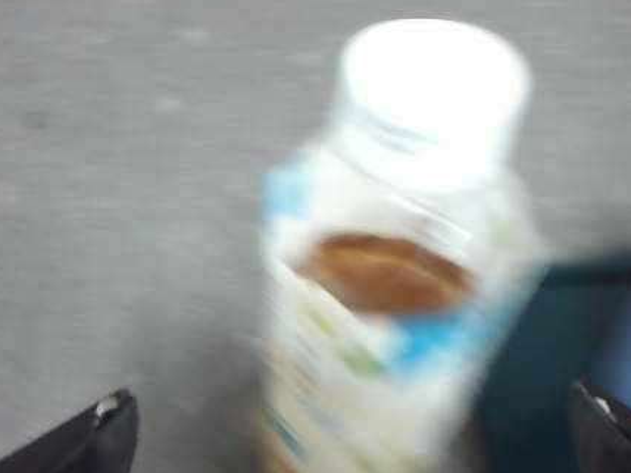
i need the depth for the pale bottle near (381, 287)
145 mm.
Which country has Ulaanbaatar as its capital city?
Ulaanbaatar is the capital city of Mongolia.
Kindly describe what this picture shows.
The picture is a blurred close view of a white-capped bottle with a white, blue and green wrapper standing on a grey surface, with a dark object to its right and dark gripper tips at the lower corners.
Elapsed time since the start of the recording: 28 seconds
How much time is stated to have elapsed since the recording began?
The stated elapsed time is 28 seconds.
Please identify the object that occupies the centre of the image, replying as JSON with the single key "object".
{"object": "bottle"}
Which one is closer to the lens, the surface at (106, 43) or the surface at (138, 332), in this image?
The surface at (138, 332).
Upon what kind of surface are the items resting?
They are resting on a plain grey surface.
